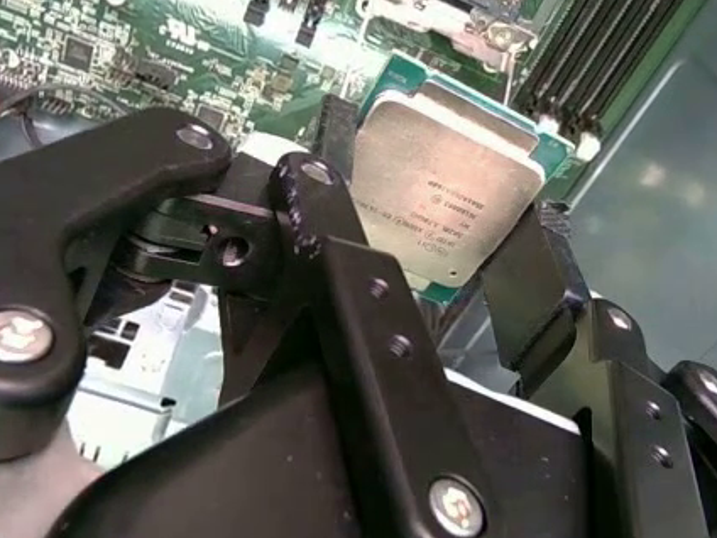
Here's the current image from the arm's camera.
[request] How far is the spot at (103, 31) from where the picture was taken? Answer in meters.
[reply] I'd say 0.268 meters.
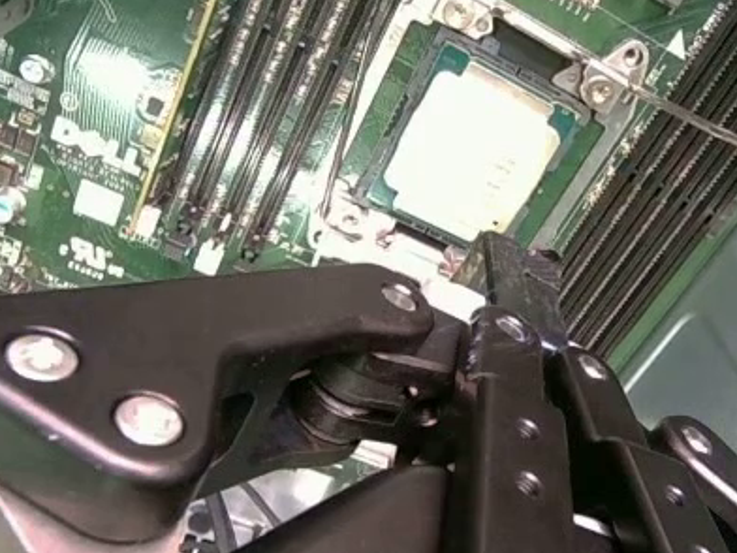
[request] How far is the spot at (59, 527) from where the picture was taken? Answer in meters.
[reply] I'd say 0.069 meters.
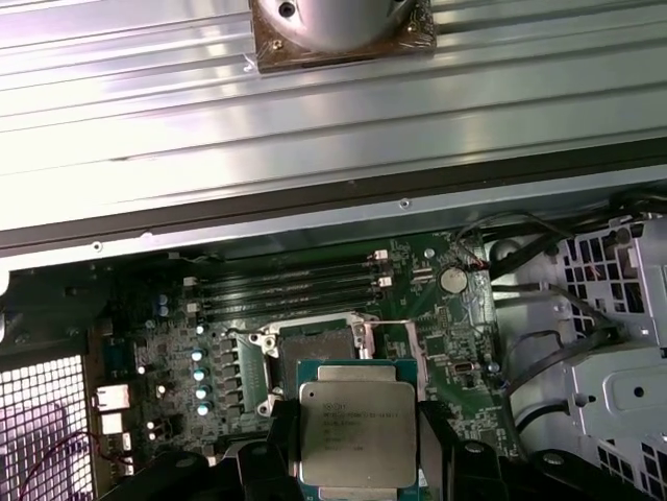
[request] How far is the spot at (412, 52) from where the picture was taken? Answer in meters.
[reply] I'd say 0.365 meters.
